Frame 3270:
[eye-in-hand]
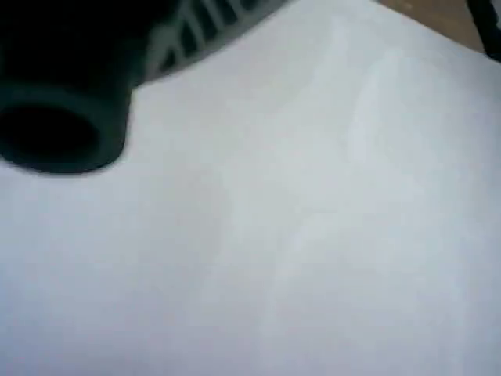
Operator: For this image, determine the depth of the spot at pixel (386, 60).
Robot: roughly 7.8 inches
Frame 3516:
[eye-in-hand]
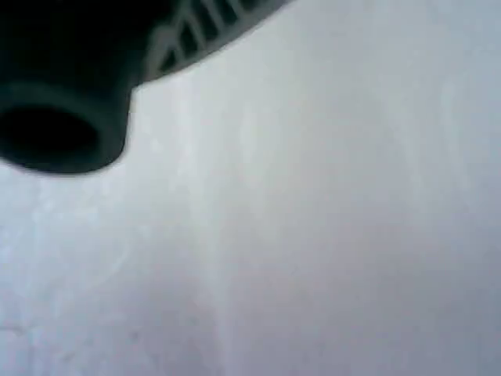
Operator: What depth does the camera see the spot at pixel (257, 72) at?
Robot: roughly 8.3 inches
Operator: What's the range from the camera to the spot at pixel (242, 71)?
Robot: roughly 8.3 inches
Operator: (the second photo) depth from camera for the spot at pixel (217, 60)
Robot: roughly 8.3 inches
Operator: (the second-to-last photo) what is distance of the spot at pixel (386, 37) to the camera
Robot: roughly 7.6 inches
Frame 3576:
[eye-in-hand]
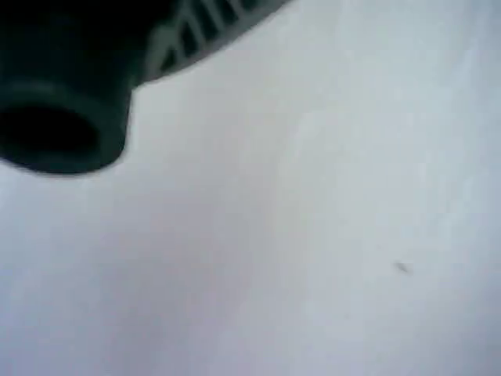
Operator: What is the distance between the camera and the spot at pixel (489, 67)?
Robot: roughly 9.9 inches
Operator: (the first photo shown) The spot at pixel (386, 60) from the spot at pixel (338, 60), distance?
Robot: roughly 1.0 inches
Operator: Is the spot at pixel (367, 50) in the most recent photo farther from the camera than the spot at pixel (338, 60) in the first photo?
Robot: yes
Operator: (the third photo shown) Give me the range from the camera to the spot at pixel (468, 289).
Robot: roughly 9.3 inches
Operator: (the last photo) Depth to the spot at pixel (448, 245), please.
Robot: roughly 9.5 inches
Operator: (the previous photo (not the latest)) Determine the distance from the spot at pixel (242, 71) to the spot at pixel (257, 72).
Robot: roughly 0.4 inches
